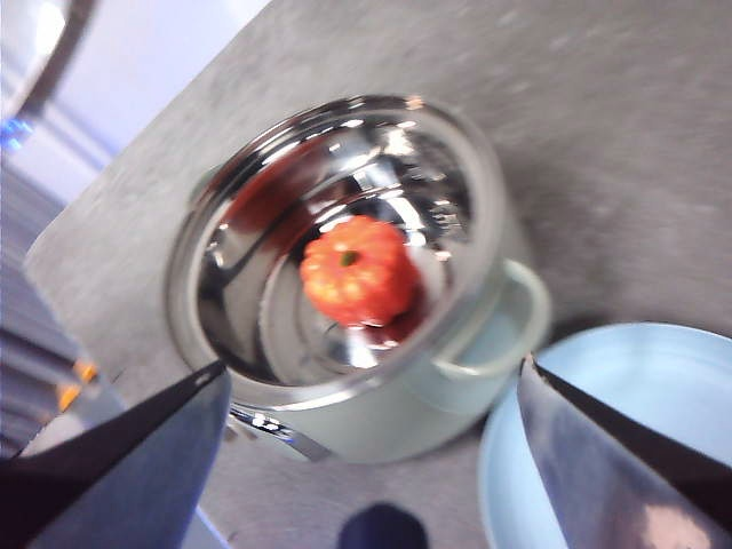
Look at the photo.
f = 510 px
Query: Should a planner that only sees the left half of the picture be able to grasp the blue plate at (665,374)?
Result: no
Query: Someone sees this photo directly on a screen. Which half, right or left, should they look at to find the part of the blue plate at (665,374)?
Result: right
